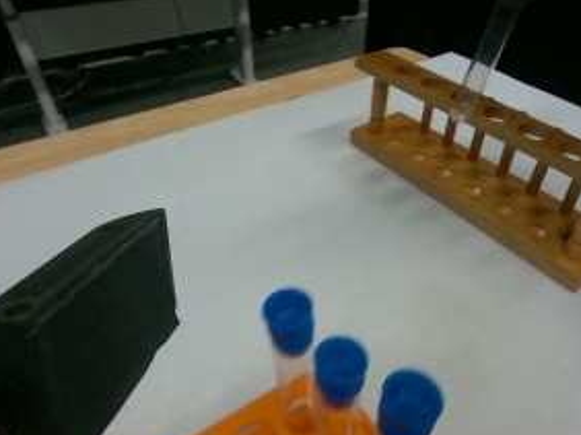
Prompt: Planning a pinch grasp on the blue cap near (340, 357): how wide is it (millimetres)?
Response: Roughly 14 mm

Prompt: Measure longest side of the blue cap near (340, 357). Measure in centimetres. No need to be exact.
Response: Roughly 2 cm

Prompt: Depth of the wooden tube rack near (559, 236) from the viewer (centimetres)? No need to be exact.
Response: Roughly 33 cm

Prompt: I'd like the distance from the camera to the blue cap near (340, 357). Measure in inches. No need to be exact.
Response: Roughly 5 in

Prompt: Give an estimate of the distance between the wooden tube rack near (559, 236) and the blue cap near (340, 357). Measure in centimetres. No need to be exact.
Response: Roughly 25 cm

